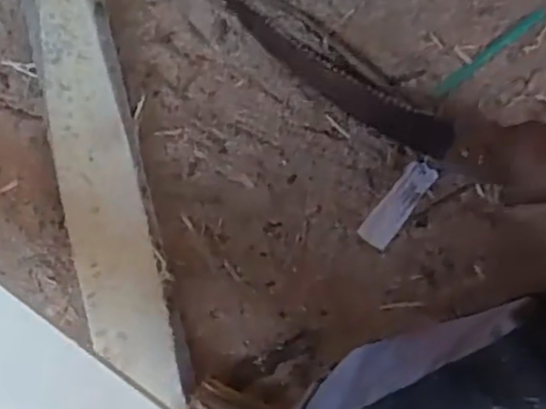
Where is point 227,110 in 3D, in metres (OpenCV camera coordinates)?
(-0.052, -0.107, 0.836)

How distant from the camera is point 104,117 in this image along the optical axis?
796 mm

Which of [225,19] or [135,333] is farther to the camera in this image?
[225,19]

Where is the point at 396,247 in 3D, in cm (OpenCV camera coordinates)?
(13.3, 4.6, 80.4)

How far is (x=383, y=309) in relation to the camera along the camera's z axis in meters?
0.792

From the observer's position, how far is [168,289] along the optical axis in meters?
0.759

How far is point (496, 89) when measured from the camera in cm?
86.7

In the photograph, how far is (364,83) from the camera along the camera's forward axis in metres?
0.847

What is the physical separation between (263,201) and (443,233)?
0.198m

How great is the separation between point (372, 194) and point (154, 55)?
11.63 inches

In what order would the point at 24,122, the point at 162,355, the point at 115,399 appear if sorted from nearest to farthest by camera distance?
the point at 115,399, the point at 162,355, the point at 24,122

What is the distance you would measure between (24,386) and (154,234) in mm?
222

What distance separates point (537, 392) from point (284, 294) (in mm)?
307

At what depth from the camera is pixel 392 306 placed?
31.23 inches

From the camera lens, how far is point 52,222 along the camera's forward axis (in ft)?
2.608

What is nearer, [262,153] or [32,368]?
[32,368]

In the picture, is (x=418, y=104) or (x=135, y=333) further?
(x=418, y=104)

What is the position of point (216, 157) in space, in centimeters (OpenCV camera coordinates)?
(-6.3, -5.2, 81.3)

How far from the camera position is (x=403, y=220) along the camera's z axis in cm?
81.7

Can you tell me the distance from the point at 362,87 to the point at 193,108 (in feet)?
0.634

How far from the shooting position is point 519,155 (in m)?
0.736

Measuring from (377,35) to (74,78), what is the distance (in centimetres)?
35.4

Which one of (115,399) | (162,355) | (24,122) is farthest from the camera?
(24,122)
